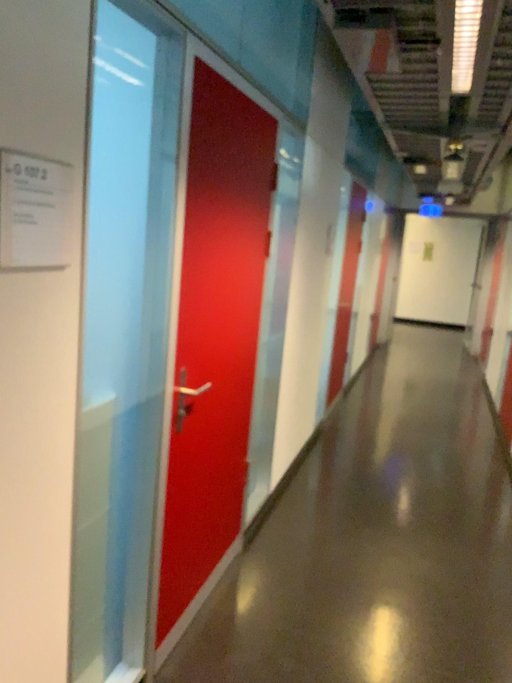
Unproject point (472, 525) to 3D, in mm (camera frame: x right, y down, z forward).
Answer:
(1293, 1141, 3428)

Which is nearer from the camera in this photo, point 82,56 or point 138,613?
point 82,56

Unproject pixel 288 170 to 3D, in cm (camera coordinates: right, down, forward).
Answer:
(17, -83, 293)

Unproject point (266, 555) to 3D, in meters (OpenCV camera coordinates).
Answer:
(0.06, 1.12, 2.91)

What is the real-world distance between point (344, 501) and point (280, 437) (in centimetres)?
56

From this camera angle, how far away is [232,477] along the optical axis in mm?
2695

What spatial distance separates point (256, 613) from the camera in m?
2.45

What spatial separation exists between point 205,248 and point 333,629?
166 centimetres

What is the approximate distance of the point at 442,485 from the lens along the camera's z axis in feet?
13.0

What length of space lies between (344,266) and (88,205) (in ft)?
12.1

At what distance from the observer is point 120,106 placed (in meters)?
1.58

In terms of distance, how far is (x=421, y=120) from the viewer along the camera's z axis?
3.21 m

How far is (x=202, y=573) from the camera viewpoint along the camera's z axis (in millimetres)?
2463

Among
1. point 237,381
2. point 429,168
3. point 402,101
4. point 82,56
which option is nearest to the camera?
point 82,56

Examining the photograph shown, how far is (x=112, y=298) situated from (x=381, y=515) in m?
2.46

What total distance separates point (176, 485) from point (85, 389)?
2.12 feet

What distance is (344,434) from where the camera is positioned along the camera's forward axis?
15.8ft

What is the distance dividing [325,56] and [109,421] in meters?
2.54

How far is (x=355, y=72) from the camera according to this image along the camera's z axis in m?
2.21

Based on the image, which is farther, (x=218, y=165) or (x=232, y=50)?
(x=232, y=50)

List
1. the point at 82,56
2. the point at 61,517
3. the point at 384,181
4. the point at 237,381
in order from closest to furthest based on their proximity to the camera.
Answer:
1. the point at 82,56
2. the point at 61,517
3. the point at 237,381
4. the point at 384,181

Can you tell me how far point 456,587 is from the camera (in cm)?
280

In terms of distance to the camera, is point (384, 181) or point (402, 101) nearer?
point (402, 101)
